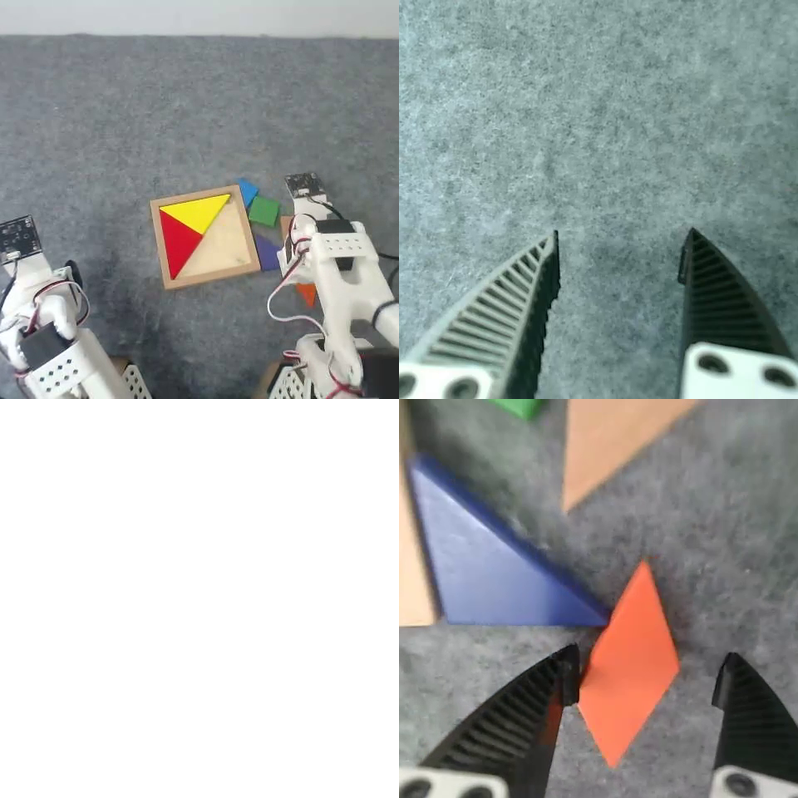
Check which of the point at (x=453, y=772) and the orange parallelogram at (x=629, y=659) is farther from the camera.
A: the point at (x=453, y=772)
B: the orange parallelogram at (x=629, y=659)
B

The tan triangle at (x=610, y=436) or the point at (x=651, y=637), which one's closer?
A: the point at (x=651, y=637)
B: the tan triangle at (x=610, y=436)
B

From this vantage point, how far off is the point at (x=515, y=449)?
A: 5.3 cm
B: 10.3 cm
B

I need to know: is the dark blue triangle at (x=490, y=570) over 6 cm from the camera?
A: No
B: Yes
B

What's the length of the vector from the tan triangle at (x=610, y=436) to the point at (x=548, y=662)?
A: 6.7 cm
B: 12.7 cm
C: 3.5 cm
A

